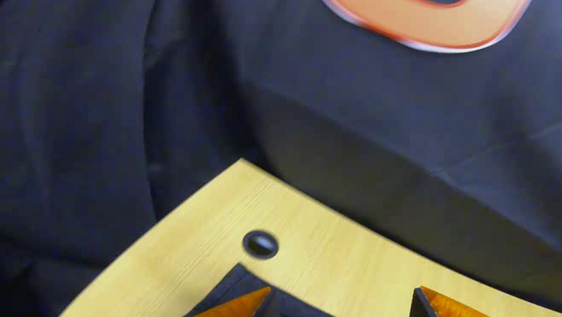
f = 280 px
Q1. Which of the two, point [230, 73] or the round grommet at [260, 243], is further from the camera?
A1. point [230, 73]

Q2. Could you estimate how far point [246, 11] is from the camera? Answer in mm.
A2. around 379 millimetres

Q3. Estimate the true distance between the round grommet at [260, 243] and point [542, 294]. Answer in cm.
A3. around 64.3 centimetres

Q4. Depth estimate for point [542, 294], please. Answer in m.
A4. around 0.328 metres

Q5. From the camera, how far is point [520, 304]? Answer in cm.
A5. around 33.3 centimetres

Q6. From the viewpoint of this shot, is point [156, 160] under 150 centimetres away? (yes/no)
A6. yes

